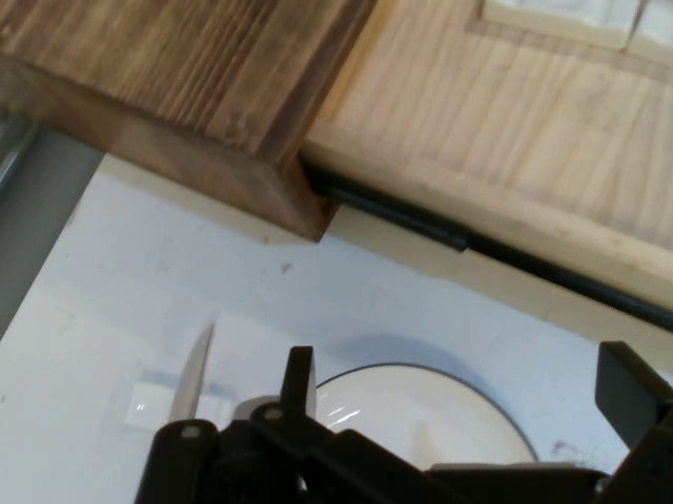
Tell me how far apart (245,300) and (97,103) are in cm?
16.9

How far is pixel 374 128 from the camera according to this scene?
47.6 centimetres

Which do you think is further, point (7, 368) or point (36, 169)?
point (36, 169)

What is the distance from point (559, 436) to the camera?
410 mm

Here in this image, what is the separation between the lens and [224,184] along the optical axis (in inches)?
17.54

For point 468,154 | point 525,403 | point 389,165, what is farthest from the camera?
point 468,154

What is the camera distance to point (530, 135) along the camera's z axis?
45.6 centimetres

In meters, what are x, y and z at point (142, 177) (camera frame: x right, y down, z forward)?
(-0.158, -0.060, 0.519)

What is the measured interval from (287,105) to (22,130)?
307 millimetres

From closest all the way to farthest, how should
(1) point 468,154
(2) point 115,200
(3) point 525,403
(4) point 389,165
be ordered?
(4) point 389,165
(3) point 525,403
(1) point 468,154
(2) point 115,200

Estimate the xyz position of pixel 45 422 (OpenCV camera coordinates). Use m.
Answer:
(-0.209, 0.123, 0.461)

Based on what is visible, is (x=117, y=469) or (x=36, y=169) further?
(x=36, y=169)

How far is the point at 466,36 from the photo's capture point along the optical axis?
487mm

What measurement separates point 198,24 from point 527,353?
0.299 metres

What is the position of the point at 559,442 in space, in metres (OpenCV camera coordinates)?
(0.142, 0.122, 0.409)

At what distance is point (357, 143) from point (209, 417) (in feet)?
0.707

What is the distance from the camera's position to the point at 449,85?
1.564 feet

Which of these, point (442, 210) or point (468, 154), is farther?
point (468, 154)

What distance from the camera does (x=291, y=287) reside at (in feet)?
1.544

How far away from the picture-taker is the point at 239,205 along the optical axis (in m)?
0.487

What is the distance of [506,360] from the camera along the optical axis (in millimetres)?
431

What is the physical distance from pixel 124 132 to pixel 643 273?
0.336 m

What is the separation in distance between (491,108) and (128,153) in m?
0.279
